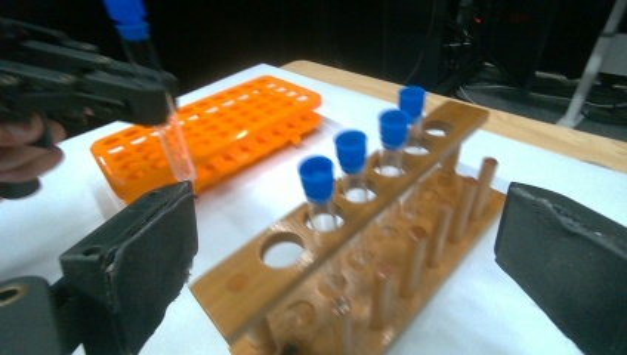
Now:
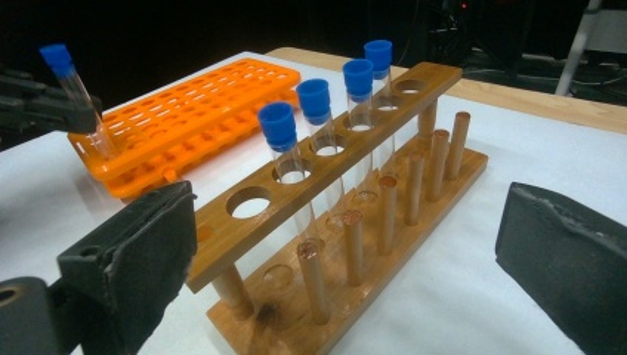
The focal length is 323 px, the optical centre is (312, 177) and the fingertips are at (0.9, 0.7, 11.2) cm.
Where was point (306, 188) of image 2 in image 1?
[340, 239]
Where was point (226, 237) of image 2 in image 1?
[262, 288]
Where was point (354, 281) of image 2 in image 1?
[377, 326]
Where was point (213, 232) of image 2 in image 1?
[248, 281]
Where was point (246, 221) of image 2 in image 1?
[280, 271]
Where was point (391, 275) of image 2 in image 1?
[412, 319]
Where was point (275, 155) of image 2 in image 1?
[309, 202]
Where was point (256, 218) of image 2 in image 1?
[290, 268]
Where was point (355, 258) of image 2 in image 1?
[382, 306]
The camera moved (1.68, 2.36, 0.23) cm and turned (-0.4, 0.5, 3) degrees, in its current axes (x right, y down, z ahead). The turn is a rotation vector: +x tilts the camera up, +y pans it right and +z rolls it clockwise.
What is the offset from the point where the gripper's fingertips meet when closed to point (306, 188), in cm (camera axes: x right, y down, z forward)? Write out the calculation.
In image 1: (340, 239)
Lens distortion: small
Without the rotation = (340, 239) rotated by (0.4, -0.5, -3) degrees = (340, 235)
Disparity in y = 235 − 188 = 47 px
Pixels from centre = 235 − 177 = 58 px
Depth = (focal length × move down − pixels from centre × move ahead) ÷ disparity = (323 × 2.36 − 58 × 0.23) ÷ 47 = (762.28 − 13.34) ÷ 47 = 748.94 ÷ 47 = 15.9 cm
Right of the camera = (x − centre x) × depth ÷ focal length = (306 − 312) × 15.9 ÷ 323 = -0.3 cm
Down from the camera = (y − centre y) × depth ÷ focal length = (188 − 177) × 15.9 ÷ 323 = 0.5 cm
Offset = (right, down, depth) − fingertips = (-0.3, 0.5, 15.9) − (0.9, 0.7, 11.2) = (-1.2, -0.2, 4.7) cm
If I closed now, would that point be between the fingertips? no
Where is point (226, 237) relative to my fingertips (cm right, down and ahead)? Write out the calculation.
In image 1: (262, 288)
Lens distortion: small
Without the rotation = (262, 288) rotated by (0.4, -0.5, -3) degrees = (265, 288)
Disparity in y = 288 − 237 = 51 px
Pixels from centre = 288 − 177 = 111 px
Depth = (focal length × move down − pixels from centre × move ahead) ÷ disparity = (323 × 2.36 − 111 × 0.23) ÷ 51 = (762.28 − 25.53) ÷ 51 = 736.75 ÷ 51 = 14.4 cm
Right of the camera = (x − centre x) × depth ÷ focal length = (226 − 312) × 14.4 ÷ 323 = -3.8 cm
Down from the camera = (y − centre y) × depth ÷ focal length = (237 − 177) × 14.4 ÷ 323 = 2.7 cm
Offset = (right, down, depth) − fingertips = (-3.8, 2.7, 14.4) − (0.9, 0.7, 11.2) = (-4.7, 2.0, 3.2) cm
If I closed now, would that point be between the fingertips? no
